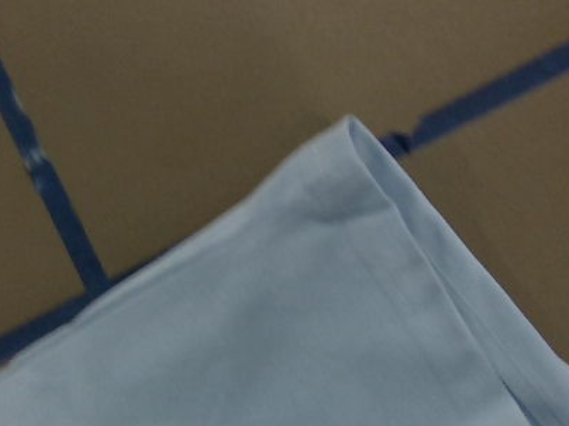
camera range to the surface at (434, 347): 9.3 inches
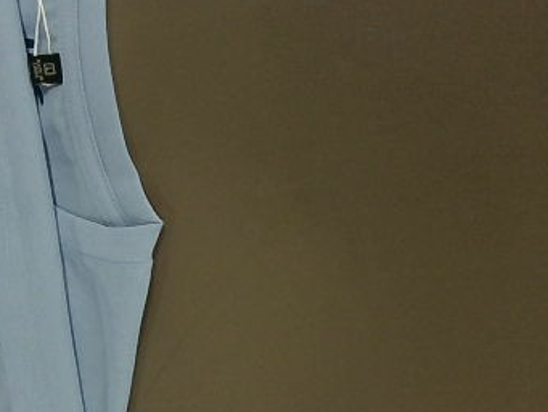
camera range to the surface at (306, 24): 12.5 inches
